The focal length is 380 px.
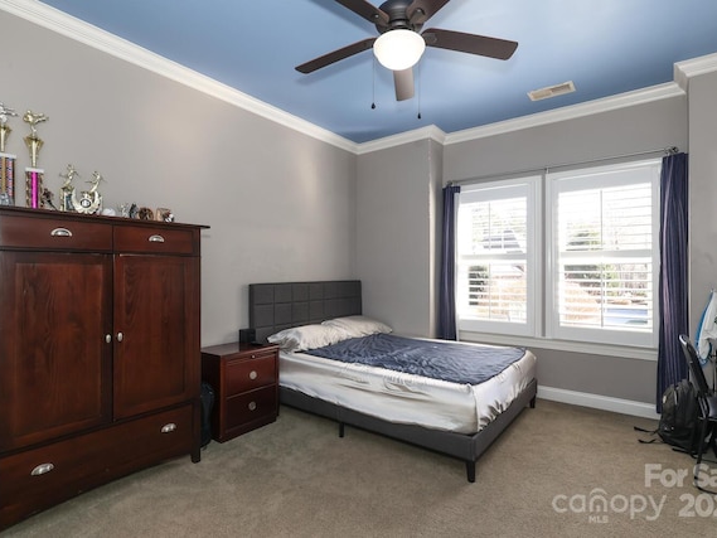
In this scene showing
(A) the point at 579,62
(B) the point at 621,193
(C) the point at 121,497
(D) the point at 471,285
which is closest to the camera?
(C) the point at 121,497

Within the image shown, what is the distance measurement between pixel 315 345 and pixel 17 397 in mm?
2141

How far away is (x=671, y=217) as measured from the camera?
3216 mm

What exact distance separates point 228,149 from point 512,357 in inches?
126

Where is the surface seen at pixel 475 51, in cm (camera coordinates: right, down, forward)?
(68, -125, 218)

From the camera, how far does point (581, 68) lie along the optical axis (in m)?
3.06

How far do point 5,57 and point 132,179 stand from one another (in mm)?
939

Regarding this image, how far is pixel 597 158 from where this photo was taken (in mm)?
3667

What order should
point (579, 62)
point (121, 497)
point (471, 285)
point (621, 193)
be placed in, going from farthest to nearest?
point (471, 285)
point (621, 193)
point (579, 62)
point (121, 497)

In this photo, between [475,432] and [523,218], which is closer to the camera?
[475,432]

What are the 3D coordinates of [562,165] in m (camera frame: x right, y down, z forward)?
(2.10, -1.06, 3.86)

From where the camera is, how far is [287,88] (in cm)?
353

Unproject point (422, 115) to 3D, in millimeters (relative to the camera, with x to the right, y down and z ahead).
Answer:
(690, -1639, 4056)

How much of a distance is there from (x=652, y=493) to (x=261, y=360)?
9.40ft

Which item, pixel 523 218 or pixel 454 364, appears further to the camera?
pixel 523 218

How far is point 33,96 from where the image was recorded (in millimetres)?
2527

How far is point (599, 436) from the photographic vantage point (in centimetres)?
304

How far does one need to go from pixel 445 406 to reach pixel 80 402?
216cm

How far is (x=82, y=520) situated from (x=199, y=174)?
254 cm

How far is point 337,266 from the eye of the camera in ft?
15.9

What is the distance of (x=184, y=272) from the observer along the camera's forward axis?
2675 millimetres

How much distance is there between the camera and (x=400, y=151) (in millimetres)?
4700

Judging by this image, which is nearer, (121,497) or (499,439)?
(121,497)
